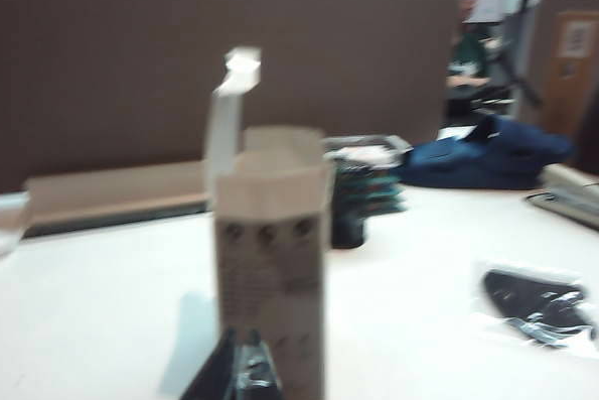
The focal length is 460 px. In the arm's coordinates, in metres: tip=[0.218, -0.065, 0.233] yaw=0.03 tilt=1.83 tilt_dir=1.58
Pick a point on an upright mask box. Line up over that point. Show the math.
Upright mask box: at (269, 263)
Spot straight below the gripper: below the image
Error right in the image ≈ -0.005 m
Error up in the image ≈ 0.197 m
Image right, in the arm's axes = (cos(yaw), sin(yaw)) = (cos(0.03), sin(0.03)) = (1.000, 0.030)
Image up, in the arm's axes = (-sin(yaw), cos(yaw)) = (-0.030, 1.000)
Move = error right · image right + error up · image up = -0.005 · (1.000, 0.030) + 0.197 · (-0.030, 1.000) = (-0.011, 0.197) m
Target = tip + move = (0.218, -0.065) + (-0.011, 0.197) = (0.207, 0.132) m
Distance to move = √((-0.011)² + 0.197²) = 0.197 m
Lined up before the move (within 0.02 m)? 0.197 ≥ 0.02, so no
